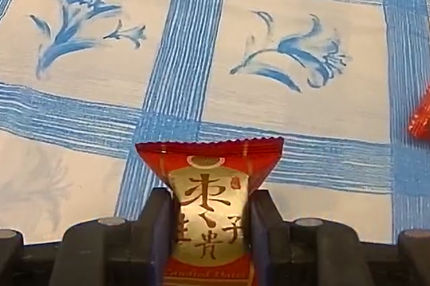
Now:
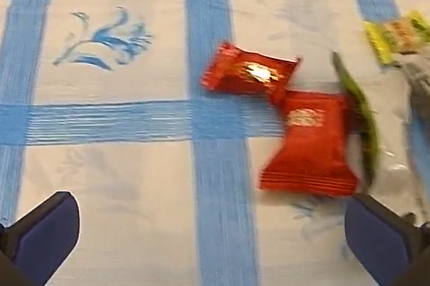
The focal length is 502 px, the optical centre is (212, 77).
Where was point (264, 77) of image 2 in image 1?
out of view
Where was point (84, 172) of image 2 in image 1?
hidden
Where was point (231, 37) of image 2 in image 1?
out of view
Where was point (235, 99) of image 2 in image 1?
out of view
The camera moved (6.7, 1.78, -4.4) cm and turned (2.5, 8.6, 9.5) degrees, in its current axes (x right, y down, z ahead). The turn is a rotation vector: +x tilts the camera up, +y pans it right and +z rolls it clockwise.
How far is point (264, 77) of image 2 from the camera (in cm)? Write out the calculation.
Match in image 1: out of view, so can't triangulate
Estimated depth ≈ 26.7 cm
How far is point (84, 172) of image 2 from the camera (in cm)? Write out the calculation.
Match in image 1: hidden, so can't triangulate
Estimated depth ≈ 24.6 cm
